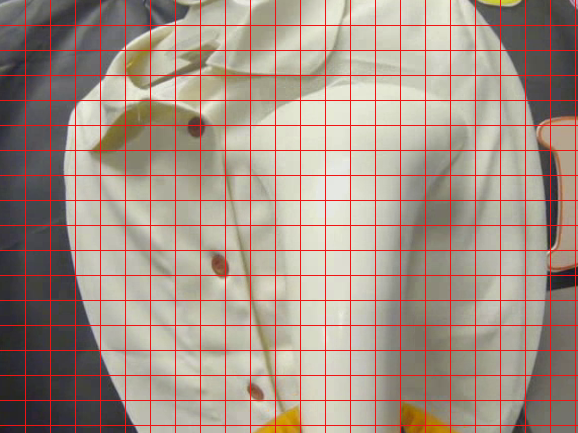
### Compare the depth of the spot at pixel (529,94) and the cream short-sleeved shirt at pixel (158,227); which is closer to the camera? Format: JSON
{"estimate": "cream short-sleeved shirt at pixel (158,227)"}

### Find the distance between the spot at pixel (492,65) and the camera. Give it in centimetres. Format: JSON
{"estimate_cm": 15.9}

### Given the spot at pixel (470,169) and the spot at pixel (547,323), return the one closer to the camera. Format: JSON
{"estimate": "spot at pixel (470,169)"}

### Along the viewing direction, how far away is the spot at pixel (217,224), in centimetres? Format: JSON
{"estimate_cm": 20.4}

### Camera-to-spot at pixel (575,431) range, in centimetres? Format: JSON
{"estimate_cm": 11.7}

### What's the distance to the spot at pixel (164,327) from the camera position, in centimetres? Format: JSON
{"estimate_cm": 22.4}

